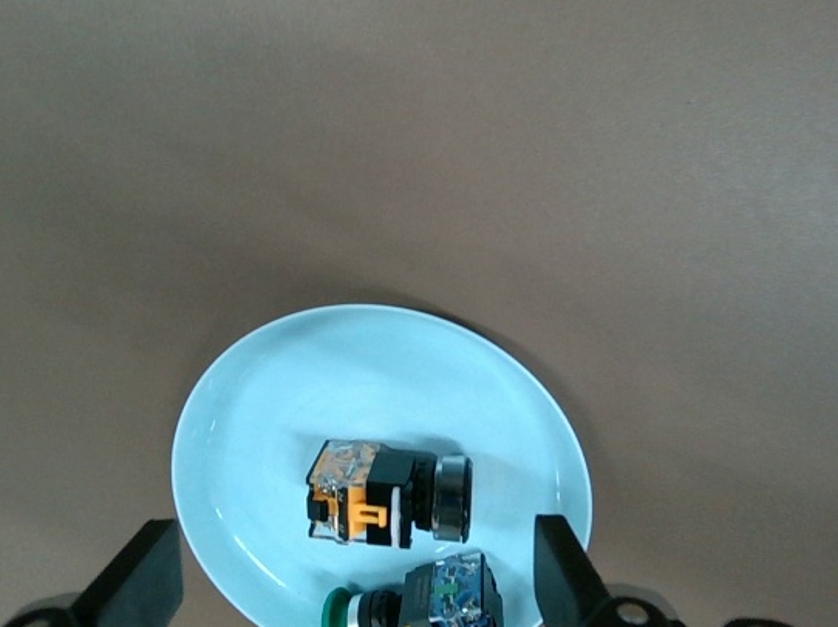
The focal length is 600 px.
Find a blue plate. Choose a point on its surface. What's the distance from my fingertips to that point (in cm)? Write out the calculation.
Where the fingertips would meet: at (361, 528), depth ≈ 16.4 cm
Blue plate: at (396, 376), depth ≈ 26.0 cm
Ahead = object depth − fingertip depth = 26.0 − 16.4 = 9.6 cm
Right of the fingertips ≈ 0.9 cm
Down from the fingertips ≈ -3.0 cm
Straight-line distance = √(ahead² + right² + down²) = √(9.6² + 0.9² + (-3.0)²) = 10.1 cm
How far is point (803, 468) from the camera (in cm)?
24.7
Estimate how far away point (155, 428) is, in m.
0.29
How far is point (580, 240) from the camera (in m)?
0.23
